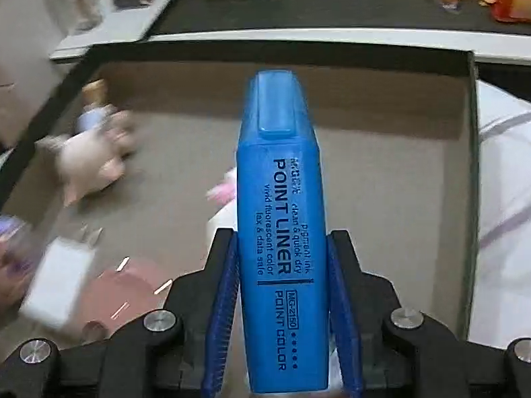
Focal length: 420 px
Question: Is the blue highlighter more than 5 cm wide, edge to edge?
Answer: no

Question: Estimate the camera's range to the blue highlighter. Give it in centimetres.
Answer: 12 cm

